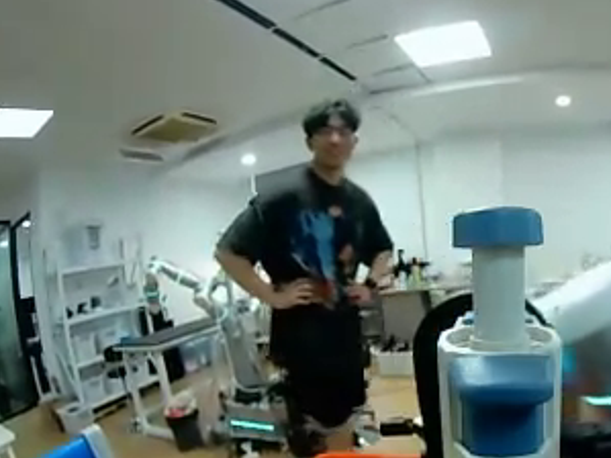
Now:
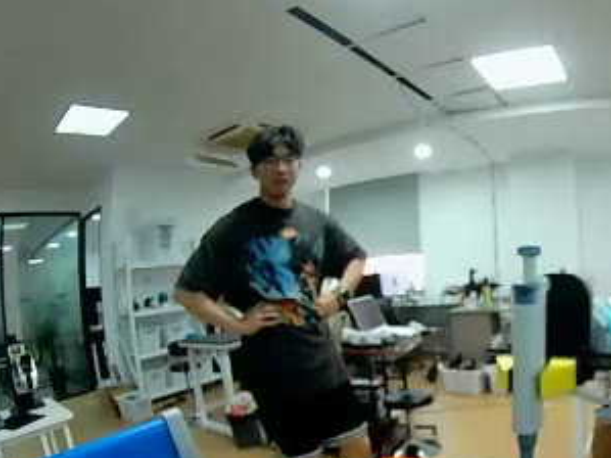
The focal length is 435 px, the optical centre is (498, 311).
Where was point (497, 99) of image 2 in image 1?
[421, 76]
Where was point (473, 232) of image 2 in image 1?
[398, 211]
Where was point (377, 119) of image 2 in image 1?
[299, 102]
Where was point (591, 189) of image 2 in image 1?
[518, 163]
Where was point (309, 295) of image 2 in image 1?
moved
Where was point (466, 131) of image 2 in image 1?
[391, 111]
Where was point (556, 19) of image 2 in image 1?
out of view
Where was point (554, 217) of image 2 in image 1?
[481, 194]
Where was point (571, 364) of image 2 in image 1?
moved
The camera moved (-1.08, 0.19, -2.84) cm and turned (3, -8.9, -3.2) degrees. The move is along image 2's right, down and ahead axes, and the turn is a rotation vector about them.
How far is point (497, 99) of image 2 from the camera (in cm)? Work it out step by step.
In image 1: (421, 76)
Lens distortion: too large to triangulate
Depth ≈ 350.5 cm
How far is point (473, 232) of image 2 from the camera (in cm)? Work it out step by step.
In image 1: (398, 211)
Lens distortion: small
Without the rotation = (398, 211) rotated by (-3, 8.9, 3.2) degrees = (473, 233)
Shift in y = 233 − 232 = 1 px, too small to triangulate
Depth ≈ 557.6 cm
